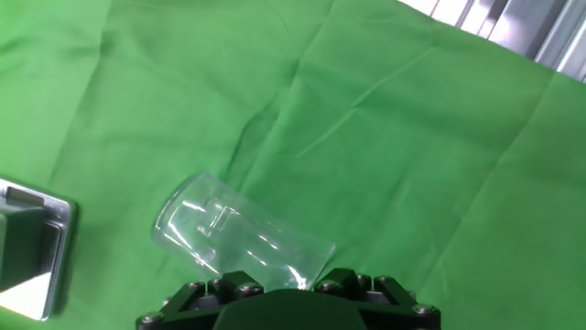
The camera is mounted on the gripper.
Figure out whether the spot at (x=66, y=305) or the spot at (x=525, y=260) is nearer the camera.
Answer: That's the spot at (x=525, y=260).
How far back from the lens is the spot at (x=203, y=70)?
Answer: 37.1 centimetres or so.
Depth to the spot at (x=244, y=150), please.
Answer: 37.1 centimetres or so.
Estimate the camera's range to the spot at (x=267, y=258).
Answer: Roughly 36.9 centimetres from the viewpoint.
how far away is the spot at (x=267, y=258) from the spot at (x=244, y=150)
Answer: Straight line: 9.9 centimetres.
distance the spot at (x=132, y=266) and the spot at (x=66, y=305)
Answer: Straight line: 8.8 centimetres.
